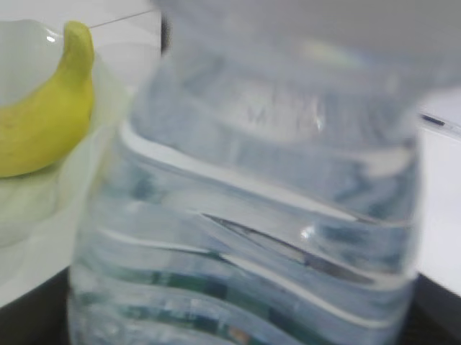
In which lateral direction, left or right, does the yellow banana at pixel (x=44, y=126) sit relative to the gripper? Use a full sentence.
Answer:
Compared with the jaws, the yellow banana at pixel (x=44, y=126) is off to the left.
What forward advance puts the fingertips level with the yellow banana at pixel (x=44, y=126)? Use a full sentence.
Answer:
The gripper's remaining advance to be level with the yellow banana at pixel (x=44, y=126) is 8.3 cm.
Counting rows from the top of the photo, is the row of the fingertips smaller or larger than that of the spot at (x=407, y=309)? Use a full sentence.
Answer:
The row number is smaller for the fingertips.
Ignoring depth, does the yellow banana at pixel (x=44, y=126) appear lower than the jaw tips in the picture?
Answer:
No.
